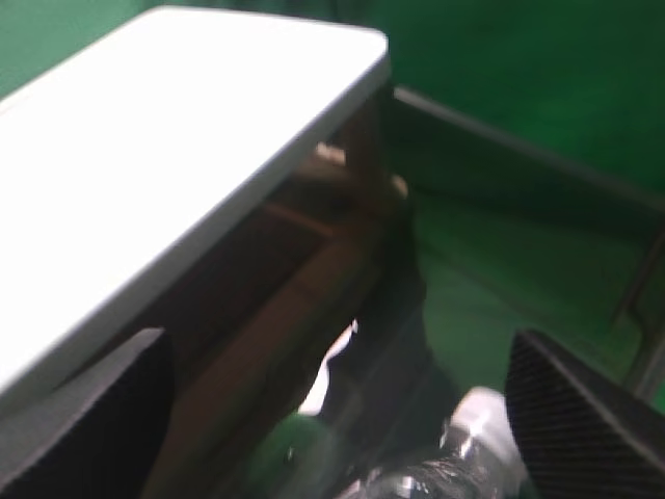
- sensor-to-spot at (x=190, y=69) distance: 32.1 cm
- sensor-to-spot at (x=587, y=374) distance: 9.5 cm
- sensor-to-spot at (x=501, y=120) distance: 50.3 cm
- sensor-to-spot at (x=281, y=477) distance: 33.9 cm
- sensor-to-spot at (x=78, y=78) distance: 35.7 cm
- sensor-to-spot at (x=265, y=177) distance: 23.5 cm
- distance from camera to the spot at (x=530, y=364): 10.6 cm
